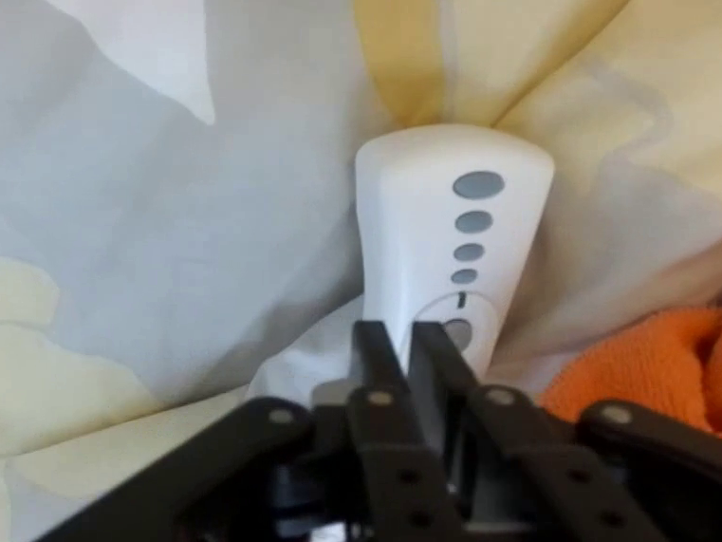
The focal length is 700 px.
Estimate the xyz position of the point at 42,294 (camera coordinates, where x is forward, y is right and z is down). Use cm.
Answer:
(26.6, -12.8, 0.9)

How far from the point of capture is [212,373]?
27.6 cm

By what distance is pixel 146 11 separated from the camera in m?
0.220

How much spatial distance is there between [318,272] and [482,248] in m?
0.068

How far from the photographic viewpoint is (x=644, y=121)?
22.6 centimetres

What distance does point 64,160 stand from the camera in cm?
24.0

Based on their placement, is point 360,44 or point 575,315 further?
point 575,315

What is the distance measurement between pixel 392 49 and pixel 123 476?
19.3 cm

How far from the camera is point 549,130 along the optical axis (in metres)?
0.232

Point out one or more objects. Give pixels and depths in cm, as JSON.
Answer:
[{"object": "white remote", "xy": [420, 224], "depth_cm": 20.5}]

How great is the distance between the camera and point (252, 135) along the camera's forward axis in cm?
23.7

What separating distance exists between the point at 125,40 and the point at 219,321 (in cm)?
10.7

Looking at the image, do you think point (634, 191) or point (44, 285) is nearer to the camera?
point (634, 191)

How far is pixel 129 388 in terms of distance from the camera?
0.279 m

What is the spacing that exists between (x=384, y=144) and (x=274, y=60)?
4.8cm

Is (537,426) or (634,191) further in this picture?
(634,191)

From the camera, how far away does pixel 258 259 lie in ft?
0.839

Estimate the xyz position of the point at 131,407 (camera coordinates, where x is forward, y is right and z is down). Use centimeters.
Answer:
(28.3, -9.7, 5.8)
